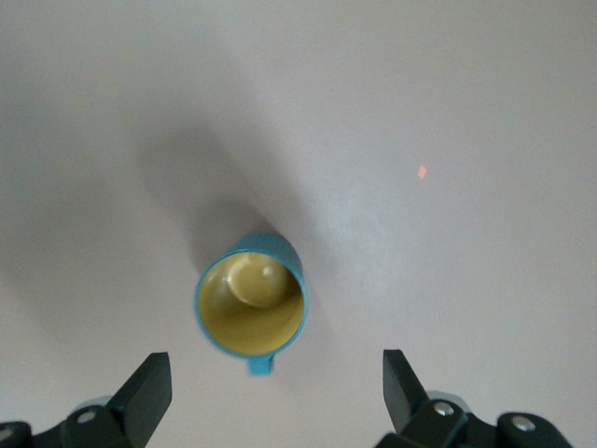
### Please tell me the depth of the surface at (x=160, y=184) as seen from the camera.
0.336 m

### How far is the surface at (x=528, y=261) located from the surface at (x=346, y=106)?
0.229 m

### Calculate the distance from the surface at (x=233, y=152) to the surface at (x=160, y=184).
0.074 m

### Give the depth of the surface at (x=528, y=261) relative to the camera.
0.346 m

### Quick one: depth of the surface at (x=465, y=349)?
0.356 m

